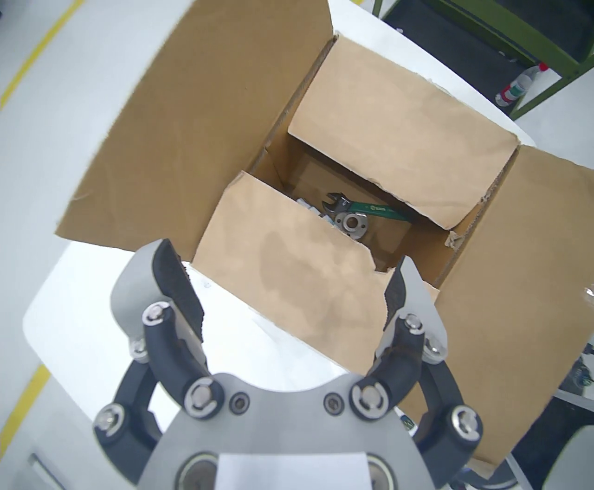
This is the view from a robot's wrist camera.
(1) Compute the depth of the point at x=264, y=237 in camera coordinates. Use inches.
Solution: 9.5 in
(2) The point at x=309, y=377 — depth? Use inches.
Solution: 15.3 in
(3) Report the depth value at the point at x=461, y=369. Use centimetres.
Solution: 19.1 cm
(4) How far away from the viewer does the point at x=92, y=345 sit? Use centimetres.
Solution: 42.9 cm
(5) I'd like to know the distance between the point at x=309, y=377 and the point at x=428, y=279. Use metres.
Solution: 0.273 m
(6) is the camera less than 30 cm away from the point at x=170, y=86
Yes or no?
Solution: Yes
